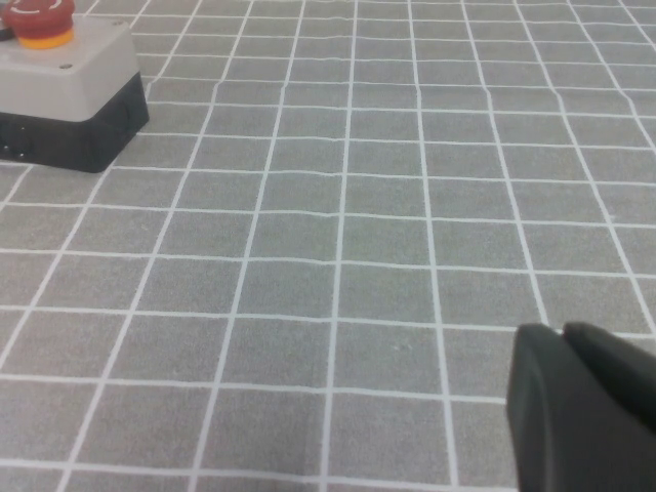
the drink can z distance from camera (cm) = Drink can not visible.
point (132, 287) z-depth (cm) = 30
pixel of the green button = No green button in this image.
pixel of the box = (63, 92)
